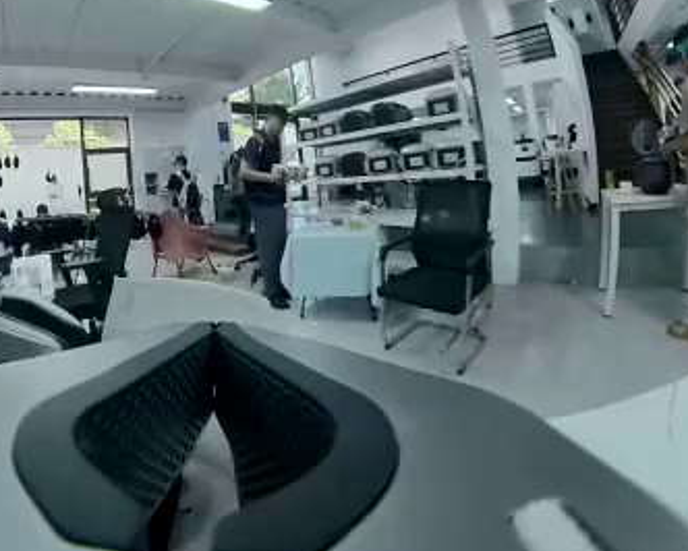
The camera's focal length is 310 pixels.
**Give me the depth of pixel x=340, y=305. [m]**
2.788 m

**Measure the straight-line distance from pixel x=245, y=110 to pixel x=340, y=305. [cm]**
371.6 cm

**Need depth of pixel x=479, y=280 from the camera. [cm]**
186.3 cm

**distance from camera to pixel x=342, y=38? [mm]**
3074 mm

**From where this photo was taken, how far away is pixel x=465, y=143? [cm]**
238.8 cm

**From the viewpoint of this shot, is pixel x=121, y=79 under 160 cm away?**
No

